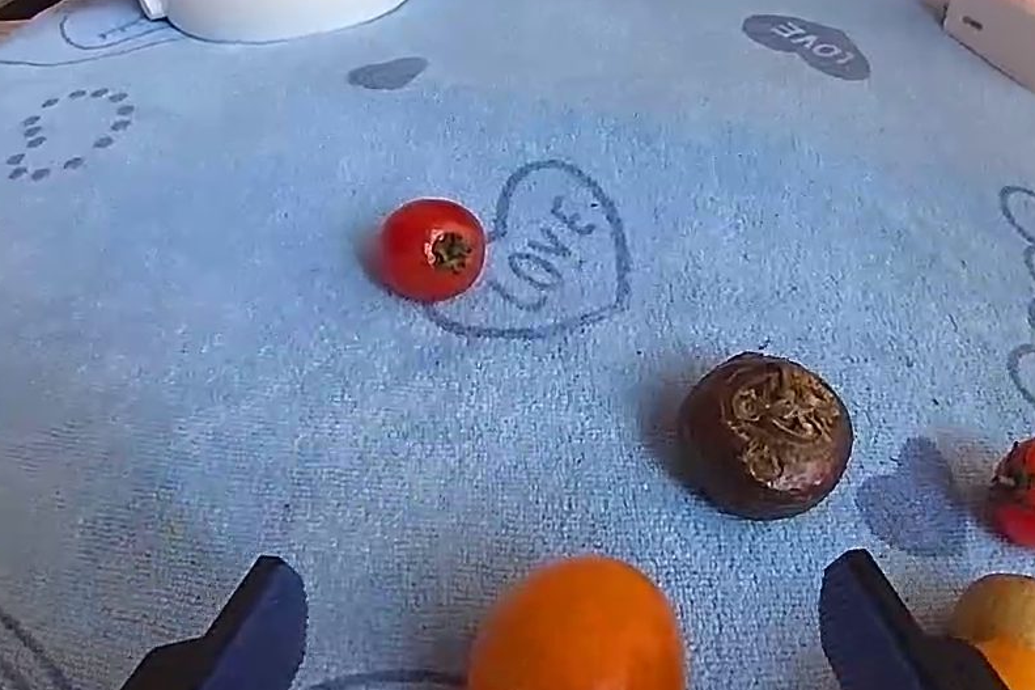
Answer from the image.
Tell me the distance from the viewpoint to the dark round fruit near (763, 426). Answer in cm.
approx. 17.1 cm
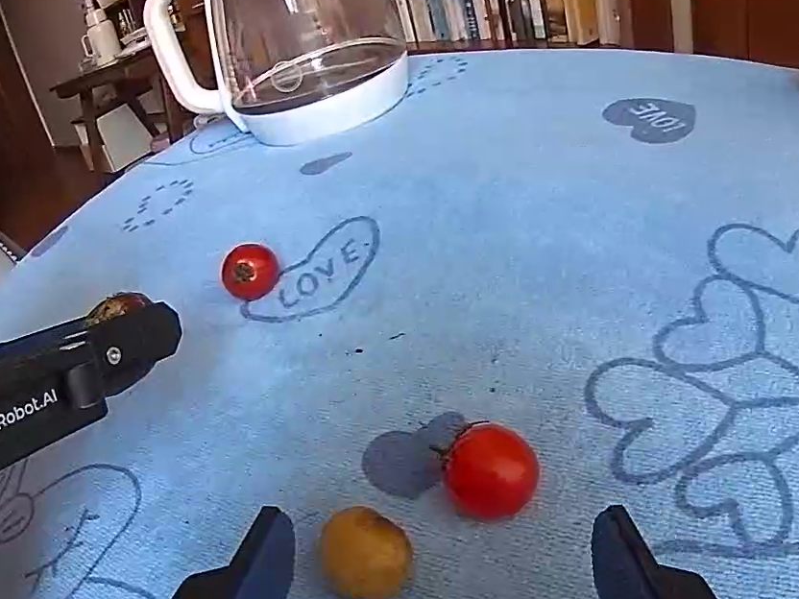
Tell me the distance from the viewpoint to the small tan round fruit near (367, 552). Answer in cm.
approx. 15.1 cm
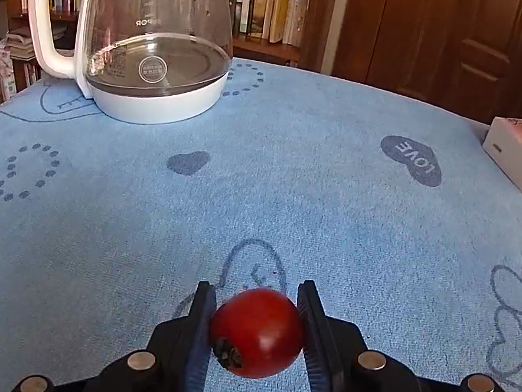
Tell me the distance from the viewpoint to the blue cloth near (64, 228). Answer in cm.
approx. 21.5 cm
